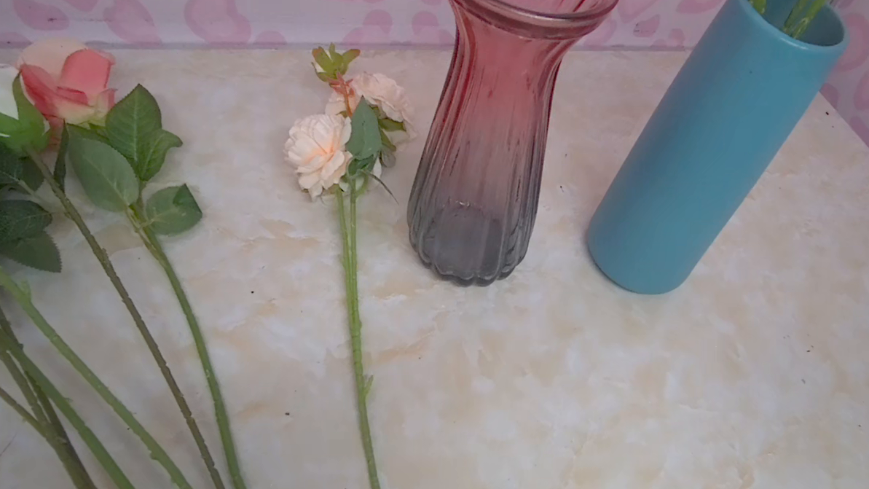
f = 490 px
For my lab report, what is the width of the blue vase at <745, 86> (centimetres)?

About 8.1 centimetres

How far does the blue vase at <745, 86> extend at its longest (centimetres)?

About 20.3 centimetres

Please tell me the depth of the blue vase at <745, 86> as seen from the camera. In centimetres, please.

About 28.4 centimetres

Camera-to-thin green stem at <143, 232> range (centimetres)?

About 36.3 centimetres

